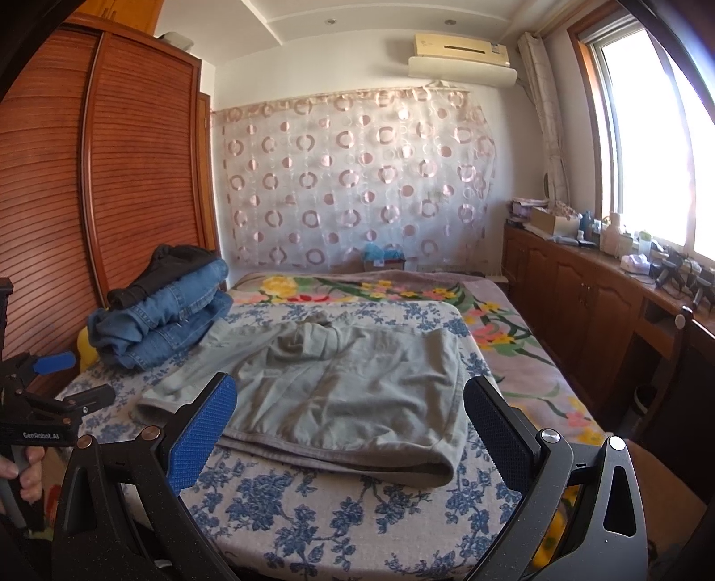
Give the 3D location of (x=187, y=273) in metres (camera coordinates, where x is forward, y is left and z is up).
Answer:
(0.422, 0.286, 0.040)

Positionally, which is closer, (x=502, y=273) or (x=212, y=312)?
(x=212, y=312)

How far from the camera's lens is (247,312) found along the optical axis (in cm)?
54.6

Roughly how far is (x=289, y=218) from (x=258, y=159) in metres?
0.59

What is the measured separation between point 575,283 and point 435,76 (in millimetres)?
1798

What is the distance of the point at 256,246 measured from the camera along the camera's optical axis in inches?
90.96

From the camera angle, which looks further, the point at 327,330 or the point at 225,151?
the point at 225,151

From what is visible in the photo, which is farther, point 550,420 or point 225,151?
point 225,151

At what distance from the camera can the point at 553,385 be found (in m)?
0.60

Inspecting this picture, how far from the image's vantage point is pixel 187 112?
3.355 feet

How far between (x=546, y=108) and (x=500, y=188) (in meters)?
0.82

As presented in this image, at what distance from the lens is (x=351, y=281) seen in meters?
1.49

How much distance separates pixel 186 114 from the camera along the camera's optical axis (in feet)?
3.33

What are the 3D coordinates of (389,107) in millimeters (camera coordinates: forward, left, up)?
(1763, -301, 1470)

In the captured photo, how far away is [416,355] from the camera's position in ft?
1.17

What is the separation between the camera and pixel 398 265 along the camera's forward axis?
79.56 inches

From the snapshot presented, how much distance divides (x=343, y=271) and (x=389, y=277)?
2.799ft
